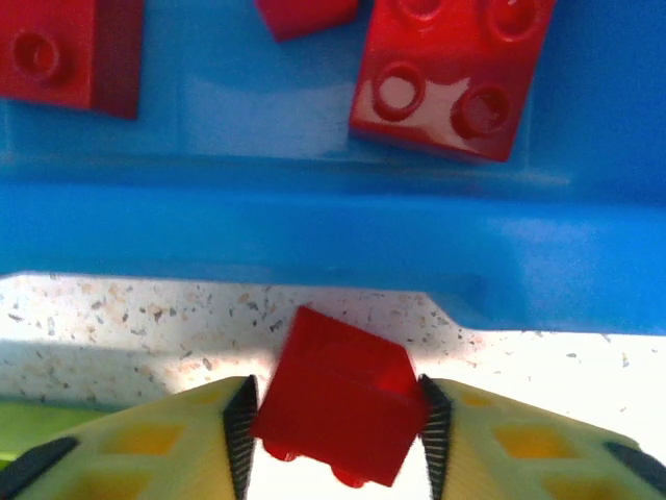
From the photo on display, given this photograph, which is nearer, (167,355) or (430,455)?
(430,455)

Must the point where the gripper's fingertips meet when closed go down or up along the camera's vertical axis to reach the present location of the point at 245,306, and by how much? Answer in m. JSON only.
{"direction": "up", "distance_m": 0.019}

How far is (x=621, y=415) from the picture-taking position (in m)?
0.111

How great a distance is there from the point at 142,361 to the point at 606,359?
4.97 inches

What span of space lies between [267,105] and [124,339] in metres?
0.073

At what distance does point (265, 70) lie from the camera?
9.7 cm

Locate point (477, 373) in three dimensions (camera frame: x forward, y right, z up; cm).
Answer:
(10.9, 3.9, -3.4)

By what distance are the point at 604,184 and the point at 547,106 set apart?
0.078 feet

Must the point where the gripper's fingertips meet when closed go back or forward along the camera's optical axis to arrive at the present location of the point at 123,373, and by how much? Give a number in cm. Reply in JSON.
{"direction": "forward", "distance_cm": 1.8}

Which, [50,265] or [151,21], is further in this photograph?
[151,21]

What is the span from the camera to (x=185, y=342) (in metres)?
0.110

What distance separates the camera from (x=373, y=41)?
0.075 metres

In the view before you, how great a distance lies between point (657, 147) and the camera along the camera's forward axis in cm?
9.6

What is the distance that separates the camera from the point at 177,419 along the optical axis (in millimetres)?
70

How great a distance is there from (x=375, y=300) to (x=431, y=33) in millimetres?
63

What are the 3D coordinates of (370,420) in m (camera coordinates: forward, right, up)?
(0.081, 0.008, -0.034)

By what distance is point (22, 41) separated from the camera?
76 millimetres

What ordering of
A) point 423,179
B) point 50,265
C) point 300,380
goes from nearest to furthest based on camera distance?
point 50,265
point 300,380
point 423,179

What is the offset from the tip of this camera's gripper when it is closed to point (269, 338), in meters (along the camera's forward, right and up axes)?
(0.016, -0.018, 0.010)

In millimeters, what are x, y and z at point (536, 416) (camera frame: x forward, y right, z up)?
(70, 36, -29)

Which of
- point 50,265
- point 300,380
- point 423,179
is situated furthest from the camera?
point 423,179

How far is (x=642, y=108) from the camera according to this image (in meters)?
0.095

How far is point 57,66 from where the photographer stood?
76 millimetres

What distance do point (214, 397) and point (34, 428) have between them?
58mm

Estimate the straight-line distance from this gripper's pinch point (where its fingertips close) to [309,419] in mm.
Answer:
14

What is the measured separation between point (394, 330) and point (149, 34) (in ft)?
0.313
